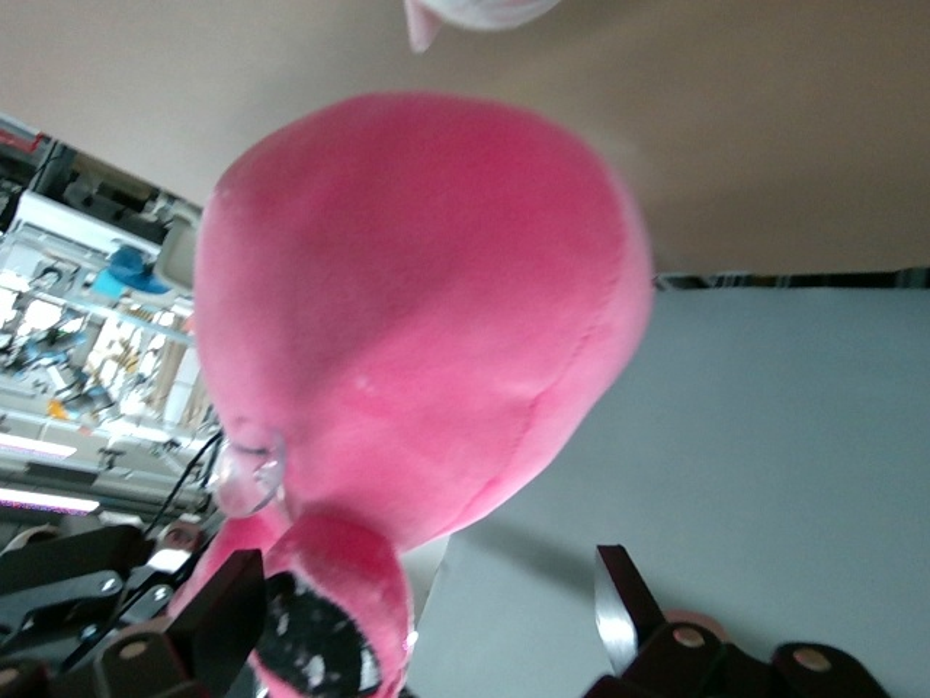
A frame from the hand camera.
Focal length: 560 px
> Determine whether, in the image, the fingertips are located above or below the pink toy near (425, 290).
below
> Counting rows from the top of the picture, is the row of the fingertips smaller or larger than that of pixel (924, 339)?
larger
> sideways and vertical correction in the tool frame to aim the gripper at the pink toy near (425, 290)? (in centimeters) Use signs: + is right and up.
[-0.5, 7.7]
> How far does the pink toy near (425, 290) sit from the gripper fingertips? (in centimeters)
9.7
